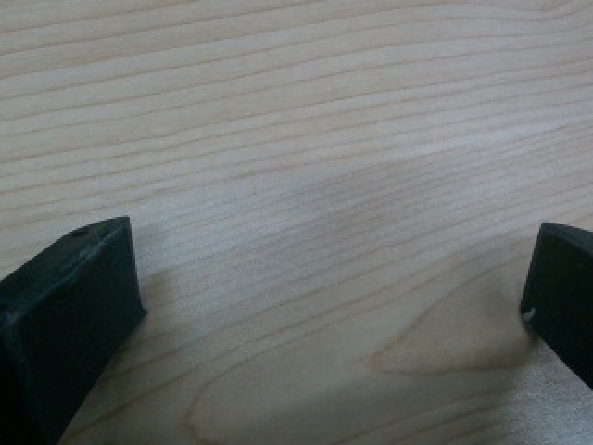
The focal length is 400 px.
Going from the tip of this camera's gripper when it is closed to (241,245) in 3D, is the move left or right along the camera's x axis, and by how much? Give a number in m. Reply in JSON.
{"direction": "left", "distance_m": 0.023}

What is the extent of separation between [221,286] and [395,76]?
0.09 m

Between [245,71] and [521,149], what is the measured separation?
0.285 feet

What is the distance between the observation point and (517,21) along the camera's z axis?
0.14 meters

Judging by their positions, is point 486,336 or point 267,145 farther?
point 267,145

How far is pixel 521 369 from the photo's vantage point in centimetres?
9.1

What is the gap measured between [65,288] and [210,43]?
0.10 meters

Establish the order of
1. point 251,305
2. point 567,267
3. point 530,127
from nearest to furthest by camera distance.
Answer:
point 567,267 → point 251,305 → point 530,127

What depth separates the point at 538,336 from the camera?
0.09 metres

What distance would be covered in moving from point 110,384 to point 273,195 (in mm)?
59

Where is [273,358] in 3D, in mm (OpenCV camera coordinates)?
(-5, 31, 92)

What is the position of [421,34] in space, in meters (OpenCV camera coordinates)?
(0.043, -0.064, 0.137)

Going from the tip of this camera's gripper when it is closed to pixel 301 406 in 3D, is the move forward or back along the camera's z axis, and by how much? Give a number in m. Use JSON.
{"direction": "back", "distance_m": 0.026}

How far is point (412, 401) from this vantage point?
0.290 ft

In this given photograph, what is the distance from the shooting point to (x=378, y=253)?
103mm

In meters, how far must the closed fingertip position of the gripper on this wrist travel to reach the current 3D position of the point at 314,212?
0.01

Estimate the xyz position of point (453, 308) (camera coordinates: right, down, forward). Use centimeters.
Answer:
(3.8, 2.1, 9.7)

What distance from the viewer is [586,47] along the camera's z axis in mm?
135

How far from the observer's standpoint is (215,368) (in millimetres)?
91

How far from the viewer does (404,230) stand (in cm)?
10.5

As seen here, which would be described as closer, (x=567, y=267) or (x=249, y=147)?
(x=567, y=267)

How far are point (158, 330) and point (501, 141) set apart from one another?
10.7 cm

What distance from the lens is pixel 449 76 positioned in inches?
5.06

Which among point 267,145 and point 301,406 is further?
point 267,145

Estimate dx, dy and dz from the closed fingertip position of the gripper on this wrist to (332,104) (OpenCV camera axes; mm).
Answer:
(2, -43, 9)

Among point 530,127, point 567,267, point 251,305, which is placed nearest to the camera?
point 567,267

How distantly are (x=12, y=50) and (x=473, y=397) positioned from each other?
170 mm
